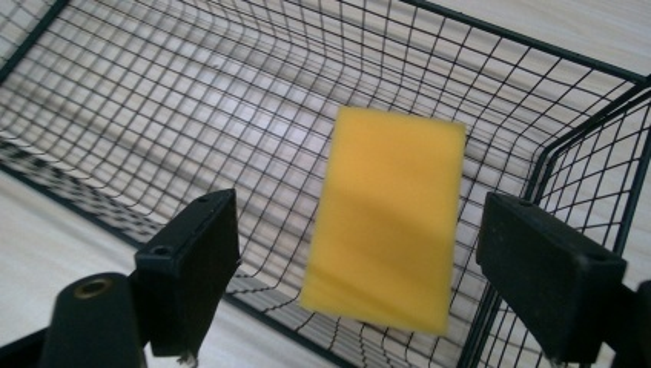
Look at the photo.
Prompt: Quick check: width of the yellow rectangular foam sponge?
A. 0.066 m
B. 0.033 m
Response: A

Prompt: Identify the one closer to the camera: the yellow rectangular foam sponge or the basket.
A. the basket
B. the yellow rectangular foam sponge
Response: B

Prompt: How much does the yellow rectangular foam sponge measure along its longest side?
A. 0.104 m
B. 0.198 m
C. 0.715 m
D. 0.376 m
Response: A

